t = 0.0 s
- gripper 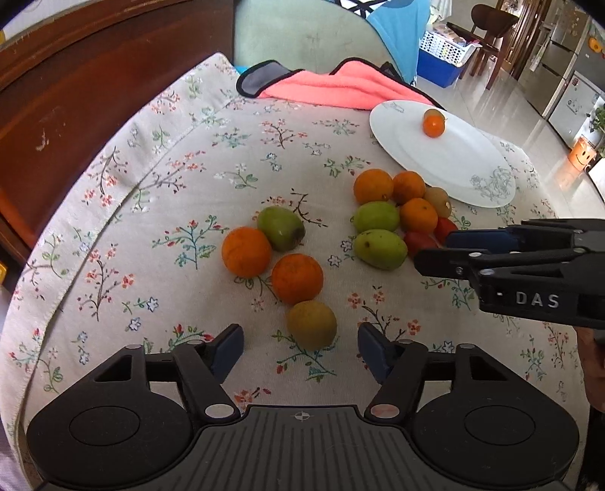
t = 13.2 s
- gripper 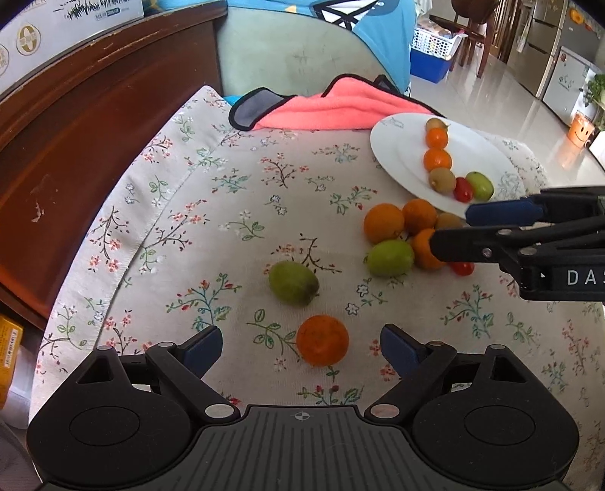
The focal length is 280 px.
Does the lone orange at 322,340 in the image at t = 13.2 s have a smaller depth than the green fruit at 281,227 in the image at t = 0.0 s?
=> yes
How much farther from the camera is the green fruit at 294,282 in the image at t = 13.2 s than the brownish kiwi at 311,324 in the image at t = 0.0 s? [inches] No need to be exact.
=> 1 in
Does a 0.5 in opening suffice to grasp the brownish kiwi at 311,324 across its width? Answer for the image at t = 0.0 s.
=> no
